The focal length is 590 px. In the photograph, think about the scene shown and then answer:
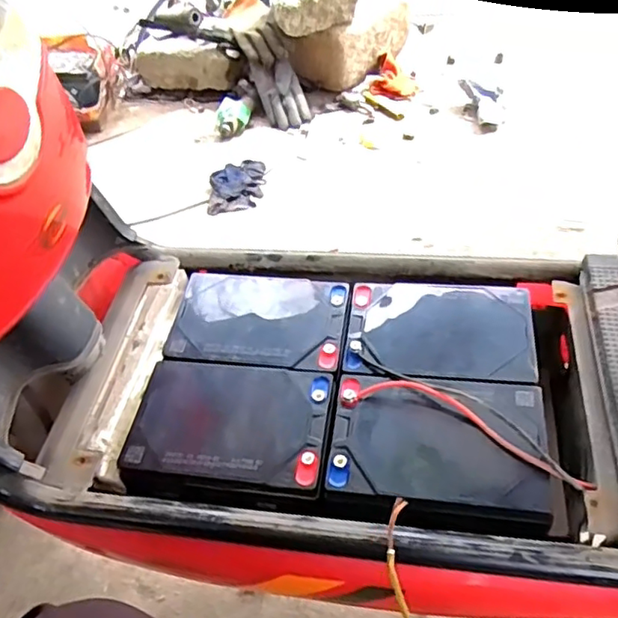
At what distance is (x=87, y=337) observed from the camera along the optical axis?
46.3cm

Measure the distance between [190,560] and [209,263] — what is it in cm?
25.4

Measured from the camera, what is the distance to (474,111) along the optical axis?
1216mm

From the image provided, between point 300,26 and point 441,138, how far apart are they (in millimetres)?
356

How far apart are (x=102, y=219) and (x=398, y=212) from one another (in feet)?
2.166

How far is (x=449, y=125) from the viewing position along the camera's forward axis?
122.0 centimetres

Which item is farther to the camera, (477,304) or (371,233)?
(371,233)

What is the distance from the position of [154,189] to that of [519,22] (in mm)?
1002

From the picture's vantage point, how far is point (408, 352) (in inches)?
18.17

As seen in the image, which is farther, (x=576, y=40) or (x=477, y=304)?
(x=576, y=40)

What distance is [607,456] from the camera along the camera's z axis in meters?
0.386

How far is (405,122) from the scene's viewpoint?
1231 millimetres

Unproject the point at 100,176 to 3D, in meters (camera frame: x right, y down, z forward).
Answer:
(-0.387, -0.246, 1.093)

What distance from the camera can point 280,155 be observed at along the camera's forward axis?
1.177 m

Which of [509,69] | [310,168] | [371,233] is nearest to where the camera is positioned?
[371,233]

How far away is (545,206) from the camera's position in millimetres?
1009

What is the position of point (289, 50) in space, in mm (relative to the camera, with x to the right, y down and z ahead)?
(-40, -543, 1235)

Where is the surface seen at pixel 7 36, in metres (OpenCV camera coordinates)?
(-0.168, -0.152, 0.328)

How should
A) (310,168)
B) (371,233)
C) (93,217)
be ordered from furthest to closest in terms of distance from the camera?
(310,168) → (371,233) → (93,217)

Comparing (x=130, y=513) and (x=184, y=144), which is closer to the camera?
(x=130, y=513)

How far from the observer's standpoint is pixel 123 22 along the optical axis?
5.190 ft

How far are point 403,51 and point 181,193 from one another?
67.0cm

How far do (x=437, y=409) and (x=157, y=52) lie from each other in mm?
1134
